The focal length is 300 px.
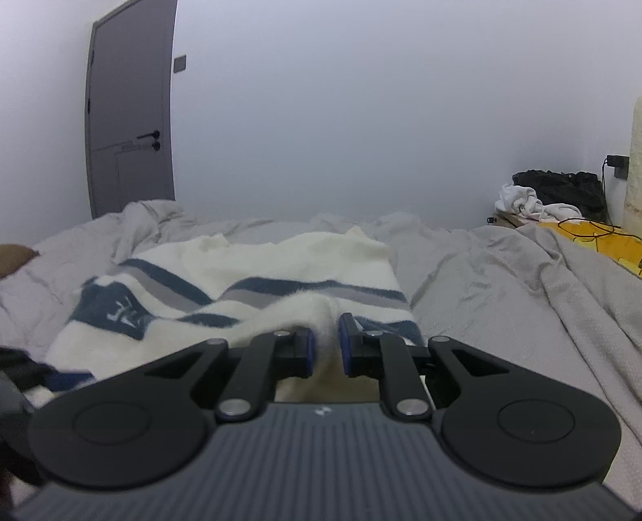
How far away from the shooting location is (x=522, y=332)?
339 mm

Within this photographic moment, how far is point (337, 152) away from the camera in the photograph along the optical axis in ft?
3.960

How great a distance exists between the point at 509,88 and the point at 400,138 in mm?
528

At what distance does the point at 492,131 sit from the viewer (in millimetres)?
977

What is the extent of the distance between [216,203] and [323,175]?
0.598 m

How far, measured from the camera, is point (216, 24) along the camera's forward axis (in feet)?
3.719

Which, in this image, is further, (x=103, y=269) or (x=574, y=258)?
(x=103, y=269)

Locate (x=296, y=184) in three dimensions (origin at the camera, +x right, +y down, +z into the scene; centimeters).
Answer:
(-11.0, -33.8, 131.1)

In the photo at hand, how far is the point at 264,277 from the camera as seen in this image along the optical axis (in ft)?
1.339

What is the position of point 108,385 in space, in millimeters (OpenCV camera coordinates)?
(-50, 30, 54)

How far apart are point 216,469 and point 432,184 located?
123.0cm

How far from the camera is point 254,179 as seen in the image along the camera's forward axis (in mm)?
1368

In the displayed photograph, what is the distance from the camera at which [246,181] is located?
4.543ft

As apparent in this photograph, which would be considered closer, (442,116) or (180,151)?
(442,116)

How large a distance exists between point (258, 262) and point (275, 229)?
0.366 metres

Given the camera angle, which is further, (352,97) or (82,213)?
(82,213)

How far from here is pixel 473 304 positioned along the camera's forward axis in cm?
42.0

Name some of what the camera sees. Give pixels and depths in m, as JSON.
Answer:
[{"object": "grey door", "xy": [128, 130], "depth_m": 1.519}, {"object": "rumpled grey duvet", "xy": [504, 281], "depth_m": 0.471}, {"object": "sweater", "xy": [279, 273], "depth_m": 0.409}]
